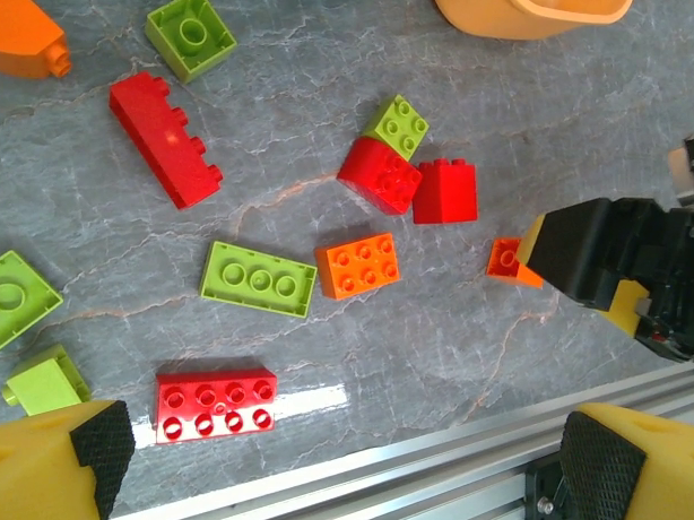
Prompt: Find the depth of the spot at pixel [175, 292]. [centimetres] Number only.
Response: 24

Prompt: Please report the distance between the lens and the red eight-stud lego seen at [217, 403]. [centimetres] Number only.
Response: 24

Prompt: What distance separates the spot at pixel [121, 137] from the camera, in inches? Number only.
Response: 9

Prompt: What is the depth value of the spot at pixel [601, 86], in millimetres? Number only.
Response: 422

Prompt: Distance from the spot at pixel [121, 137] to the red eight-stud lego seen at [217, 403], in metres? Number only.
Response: 0.15

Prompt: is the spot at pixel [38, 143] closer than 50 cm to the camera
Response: Yes.

